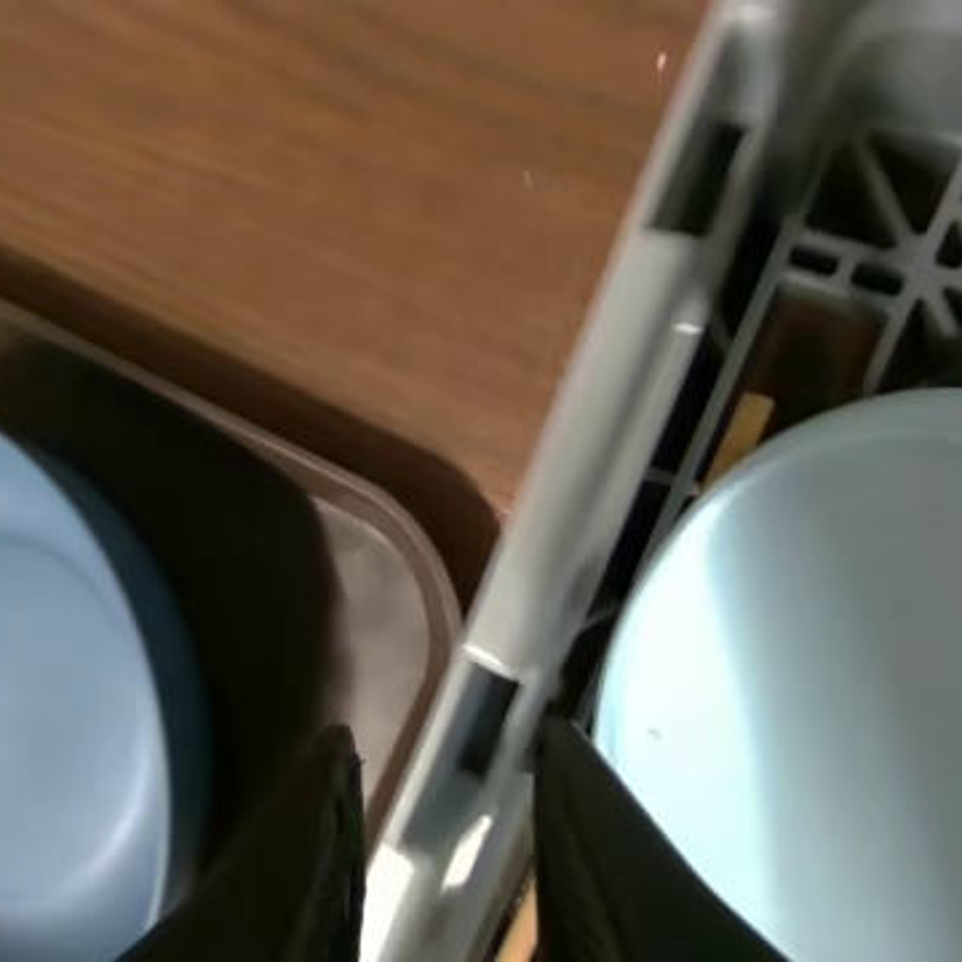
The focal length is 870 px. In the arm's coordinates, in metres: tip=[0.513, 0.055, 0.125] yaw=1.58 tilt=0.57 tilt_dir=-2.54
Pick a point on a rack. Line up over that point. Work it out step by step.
Rack: pixel (650, 319)
Where the gripper would land: (506, 723)
Error right in the image ≈ 0.021 m
Error up in the image ≈ 0.057 m
Image right, in the arm's axes = (cos(yaw), sin(yaw)) = (cos(1.58), sin(1.58)) = (-0.009, 1.000)
Image up, in the arm's axes = (-sin(yaw), cos(yaw)) = (-1.000, -0.009)
Move = error right * image right + error up * image up = 0.021 * (-0.009, 1.000) + 0.057 * (-1.000, -0.009) = (-0.057, 0.020) m
New position = tip + move = (0.513, 0.055) + (-0.057, 0.020) = (0.456, 0.075) m
Length of the move = sqrt((-0.057)^2 + 0.020^2) = 0.060 m
Lined up before the move (within 0.02 m)? 0.060 >= 0.02, so no
